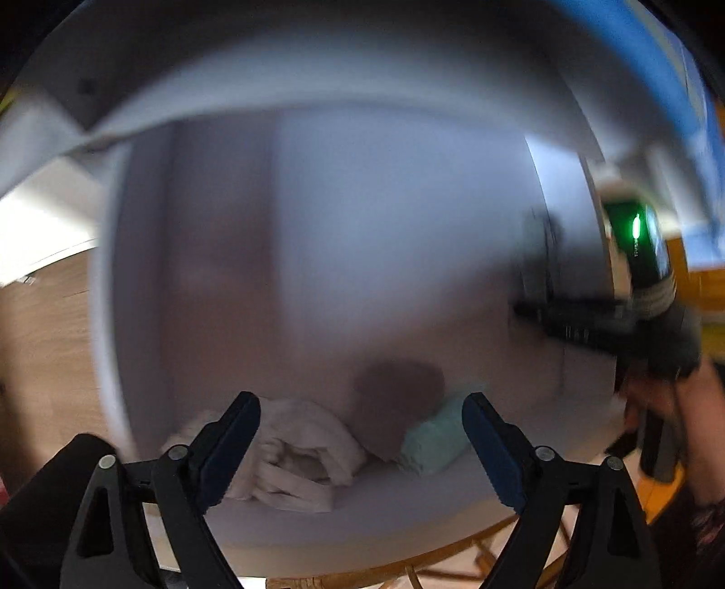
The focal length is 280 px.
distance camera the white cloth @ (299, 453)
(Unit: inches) 7.7 in.
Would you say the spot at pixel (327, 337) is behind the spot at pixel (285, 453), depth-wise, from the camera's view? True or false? True.
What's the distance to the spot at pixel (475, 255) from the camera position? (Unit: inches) 10.0 in.
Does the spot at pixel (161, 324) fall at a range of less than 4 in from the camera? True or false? False.
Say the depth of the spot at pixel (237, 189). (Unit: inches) 8.4 in.
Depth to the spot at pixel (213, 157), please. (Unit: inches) 8.1 in.
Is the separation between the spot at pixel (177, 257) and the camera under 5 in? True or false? False.
